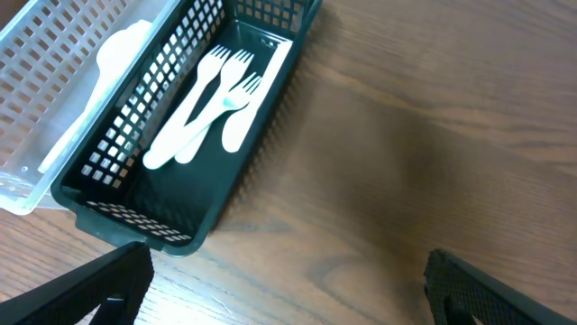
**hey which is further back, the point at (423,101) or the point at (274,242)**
the point at (423,101)

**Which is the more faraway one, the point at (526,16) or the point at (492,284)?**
the point at (526,16)

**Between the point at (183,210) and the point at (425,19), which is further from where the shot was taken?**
the point at (425,19)

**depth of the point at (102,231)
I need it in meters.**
0.227 m

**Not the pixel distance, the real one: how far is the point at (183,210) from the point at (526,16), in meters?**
0.526 m

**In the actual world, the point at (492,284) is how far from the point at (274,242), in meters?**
0.248 m

